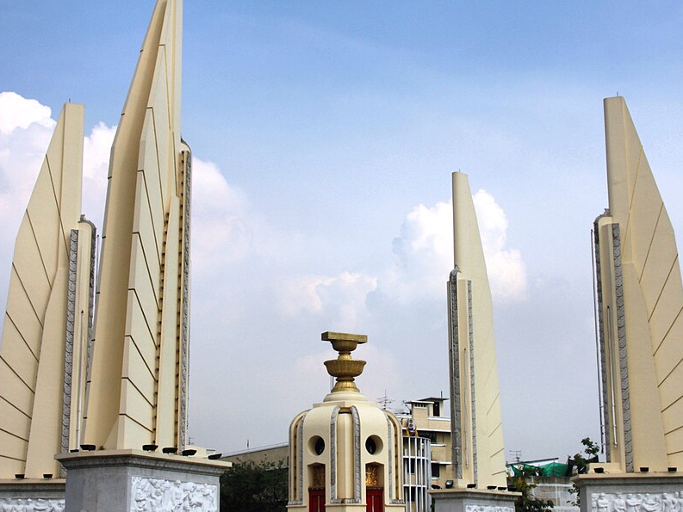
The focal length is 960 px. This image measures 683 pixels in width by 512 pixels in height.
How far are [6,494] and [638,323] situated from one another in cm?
1646

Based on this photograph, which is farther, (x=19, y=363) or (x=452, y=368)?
(x=452, y=368)

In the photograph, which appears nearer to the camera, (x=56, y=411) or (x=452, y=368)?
(x=56, y=411)

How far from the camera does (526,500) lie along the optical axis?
4115cm

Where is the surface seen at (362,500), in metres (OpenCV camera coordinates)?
(0.65, 7.71, 30.20)

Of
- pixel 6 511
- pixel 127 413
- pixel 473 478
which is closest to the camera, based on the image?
pixel 127 413

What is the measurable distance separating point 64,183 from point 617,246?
49.7 ft

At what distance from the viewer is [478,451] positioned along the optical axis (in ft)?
97.6

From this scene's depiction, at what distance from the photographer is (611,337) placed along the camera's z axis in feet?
83.0

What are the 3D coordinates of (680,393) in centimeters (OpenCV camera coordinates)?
(855, 347, 2420)

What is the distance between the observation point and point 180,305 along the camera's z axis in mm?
21109

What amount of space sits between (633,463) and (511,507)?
7.63 m

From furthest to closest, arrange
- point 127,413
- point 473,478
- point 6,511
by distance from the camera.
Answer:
point 473,478, point 6,511, point 127,413

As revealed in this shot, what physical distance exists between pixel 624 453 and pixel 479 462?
6400 millimetres

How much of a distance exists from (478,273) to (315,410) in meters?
7.11

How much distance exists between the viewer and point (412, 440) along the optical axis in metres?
60.8

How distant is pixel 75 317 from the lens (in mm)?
25507

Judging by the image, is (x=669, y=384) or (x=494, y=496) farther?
(x=494, y=496)

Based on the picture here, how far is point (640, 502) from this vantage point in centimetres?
2356

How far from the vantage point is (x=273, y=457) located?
61171 mm

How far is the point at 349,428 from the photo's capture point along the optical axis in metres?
31.0

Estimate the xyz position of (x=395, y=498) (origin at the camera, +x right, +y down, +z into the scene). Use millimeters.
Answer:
(1777, 7957, 31398)

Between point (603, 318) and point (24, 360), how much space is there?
1522cm
